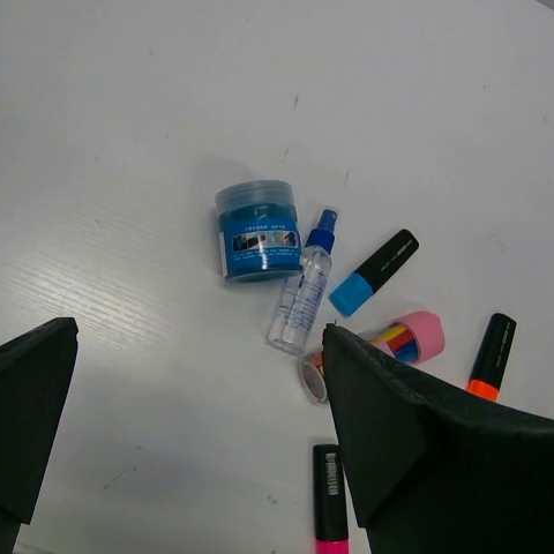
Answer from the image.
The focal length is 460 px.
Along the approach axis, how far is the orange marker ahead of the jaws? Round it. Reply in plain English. 12 cm ahead.
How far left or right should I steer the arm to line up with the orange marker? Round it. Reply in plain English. Roughly 26 cm to the right.
